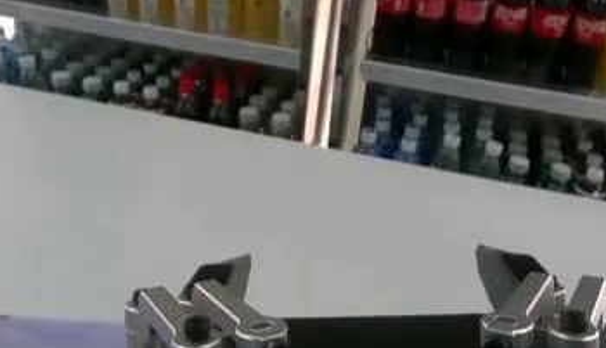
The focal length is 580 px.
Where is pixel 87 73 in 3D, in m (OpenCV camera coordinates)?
(-0.488, -0.230, 1.342)

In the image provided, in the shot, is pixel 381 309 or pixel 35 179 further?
pixel 35 179

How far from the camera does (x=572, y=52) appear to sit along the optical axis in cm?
98.2

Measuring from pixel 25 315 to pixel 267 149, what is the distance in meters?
0.27

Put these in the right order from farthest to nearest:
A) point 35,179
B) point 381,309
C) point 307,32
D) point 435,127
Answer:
point 435,127 > point 307,32 > point 35,179 > point 381,309

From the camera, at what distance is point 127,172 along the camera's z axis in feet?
1.71

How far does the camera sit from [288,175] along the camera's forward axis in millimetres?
536

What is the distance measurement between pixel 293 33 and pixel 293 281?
2.502 feet

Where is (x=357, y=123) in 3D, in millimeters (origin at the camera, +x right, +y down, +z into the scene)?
(111, -101, 1140)

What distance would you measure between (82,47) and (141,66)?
16.7cm

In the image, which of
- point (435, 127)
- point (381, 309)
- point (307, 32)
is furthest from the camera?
point (435, 127)

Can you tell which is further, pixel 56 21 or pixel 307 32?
pixel 56 21

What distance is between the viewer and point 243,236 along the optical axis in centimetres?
45.5

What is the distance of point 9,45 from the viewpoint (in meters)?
1.38

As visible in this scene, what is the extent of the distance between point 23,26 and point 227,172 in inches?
48.23

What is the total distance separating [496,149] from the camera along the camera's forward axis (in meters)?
1.08

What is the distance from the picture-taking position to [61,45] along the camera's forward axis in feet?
4.59

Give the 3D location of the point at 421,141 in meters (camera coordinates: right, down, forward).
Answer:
(0.248, -0.069, 1.177)

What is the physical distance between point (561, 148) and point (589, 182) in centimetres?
15.4

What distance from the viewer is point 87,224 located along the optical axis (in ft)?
1.49

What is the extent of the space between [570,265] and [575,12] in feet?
2.22

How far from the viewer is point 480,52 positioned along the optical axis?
1036 millimetres

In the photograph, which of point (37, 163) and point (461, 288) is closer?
point (461, 288)
